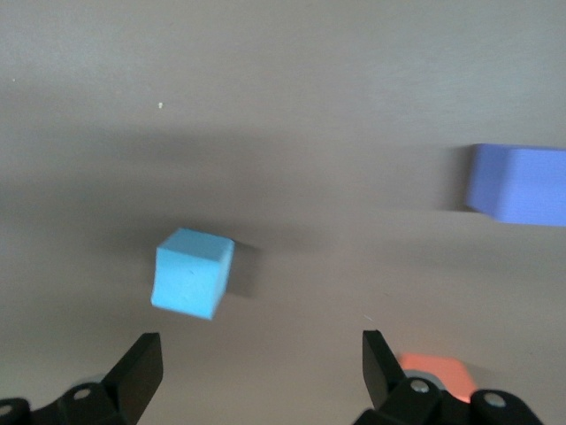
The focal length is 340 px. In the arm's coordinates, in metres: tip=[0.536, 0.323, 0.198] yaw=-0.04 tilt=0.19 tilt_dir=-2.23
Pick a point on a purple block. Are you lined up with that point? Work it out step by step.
Purple block: at (516, 183)
Going straight down, the gripper lands at: (294, 220)
Gap right in the picture ≈ 0.178 m
Gap up in the picture ≈ 0.052 m
Picture right, in the arm's axes = (cos(yaw), sin(yaw)) = (cos(-0.04), sin(-0.04)) = (0.999, -0.040)
Picture up, in the arm's axes = (-sin(yaw), cos(yaw)) = (0.040, 0.999)
Move = gap right * picture right + gap up * picture up = 0.178 * (0.999, -0.040) + 0.052 * (0.040, 0.999) = (0.180, 0.045) m
New position = tip + move = (0.536, 0.323) + (0.180, 0.045) = (0.716, 0.368) m
Length of the move = sqrt(0.180^2 + 0.045^2) = 0.186 m
Lined up (within 0.02 m)? 0.186 >= 0.02, so no
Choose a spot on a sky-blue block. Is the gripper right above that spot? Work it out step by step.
Sky-blue block: at (192, 273)
Going straight down, the gripper lands at: (294, 220)
Gap right in the picture ≈ -0.085 m
Gap up in the picture ≈ -0.029 m
Picture right, in the arm's axes = (cos(yaw), sin(yaw)) = (cos(-0.04), sin(-0.04)) = (0.999, -0.040)
Picture up, in the arm's axes = (-sin(yaw), cos(yaw)) = (0.040, 0.999)
Move = gap right * picture right + gap up * picture up = -0.085 * (0.999, -0.040) + (-0.029) * (0.040, 0.999) = (-0.086, -0.026) m
New position = tip + move = (0.536, 0.323) + (-0.086, -0.026) = (0.450, 0.297) m
Length of the move = sqrt((-0.086)^2 + (-0.026)^2) = 0.090 m
Lined up (within 0.02 m)? 0.090 >= 0.02, so no
